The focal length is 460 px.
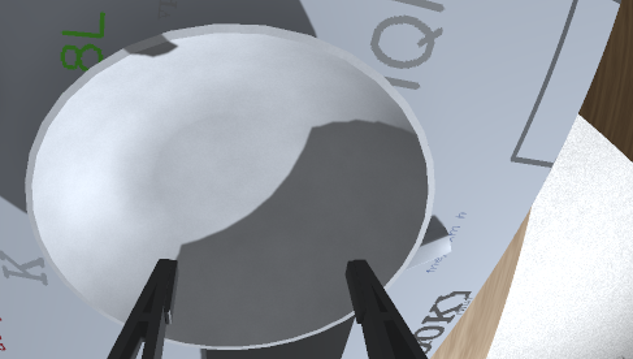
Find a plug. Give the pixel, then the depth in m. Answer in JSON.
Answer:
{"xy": [432, 247], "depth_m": 0.255}

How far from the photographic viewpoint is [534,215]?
1.230 meters

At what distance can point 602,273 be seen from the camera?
151.3 centimetres

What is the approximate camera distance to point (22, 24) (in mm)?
153

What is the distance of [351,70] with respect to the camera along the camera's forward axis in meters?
0.157

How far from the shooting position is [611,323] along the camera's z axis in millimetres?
1797

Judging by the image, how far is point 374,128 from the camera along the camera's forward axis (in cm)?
18.8

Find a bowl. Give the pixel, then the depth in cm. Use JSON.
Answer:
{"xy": [230, 182], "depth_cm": 21.1}

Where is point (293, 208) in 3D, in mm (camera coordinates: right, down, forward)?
(-11, 14, 226)

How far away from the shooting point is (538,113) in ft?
0.739

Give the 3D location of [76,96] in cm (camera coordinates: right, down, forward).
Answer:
(-8.2, -2.8, 14.1)

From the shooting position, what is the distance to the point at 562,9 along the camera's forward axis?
7.60 inches
